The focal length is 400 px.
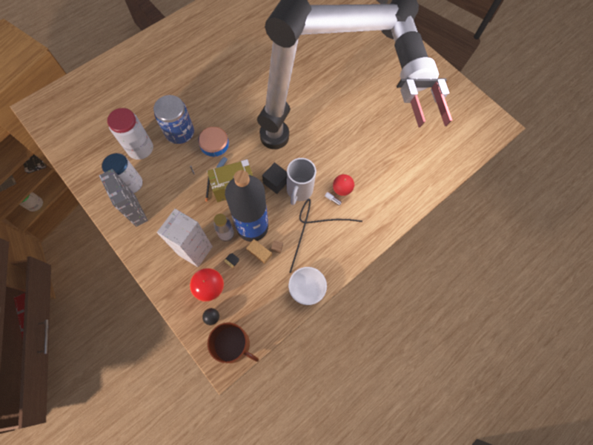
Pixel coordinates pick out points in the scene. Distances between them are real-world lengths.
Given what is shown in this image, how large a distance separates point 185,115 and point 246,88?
251 mm

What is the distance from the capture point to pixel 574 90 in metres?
2.357

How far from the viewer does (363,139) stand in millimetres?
1211

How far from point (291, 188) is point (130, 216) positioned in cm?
42.2

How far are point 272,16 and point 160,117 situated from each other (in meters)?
0.471

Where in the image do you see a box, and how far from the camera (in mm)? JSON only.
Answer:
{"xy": [259, 251], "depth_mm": 1057}

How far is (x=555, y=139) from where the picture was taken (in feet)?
7.349

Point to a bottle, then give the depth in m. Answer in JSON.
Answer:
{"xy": [223, 228], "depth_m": 1.000}

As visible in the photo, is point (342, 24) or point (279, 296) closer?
point (342, 24)

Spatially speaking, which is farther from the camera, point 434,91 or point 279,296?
point 279,296

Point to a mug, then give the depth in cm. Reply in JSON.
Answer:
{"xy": [229, 343], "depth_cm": 99.8}

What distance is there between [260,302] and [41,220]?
151.1cm

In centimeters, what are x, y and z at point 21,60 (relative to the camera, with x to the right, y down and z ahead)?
(-95.2, -56.0, 138.8)

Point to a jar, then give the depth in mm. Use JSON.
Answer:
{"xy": [130, 133], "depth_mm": 1042}

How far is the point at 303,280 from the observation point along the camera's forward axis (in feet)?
3.468

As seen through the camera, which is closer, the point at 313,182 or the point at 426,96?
the point at 313,182

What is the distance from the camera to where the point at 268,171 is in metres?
1.106

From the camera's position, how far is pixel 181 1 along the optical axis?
98.25 inches

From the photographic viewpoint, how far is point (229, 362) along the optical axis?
901mm

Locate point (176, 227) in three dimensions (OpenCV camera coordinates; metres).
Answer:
(-0.266, 0.011, 0.892)

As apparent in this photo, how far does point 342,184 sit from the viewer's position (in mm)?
1098
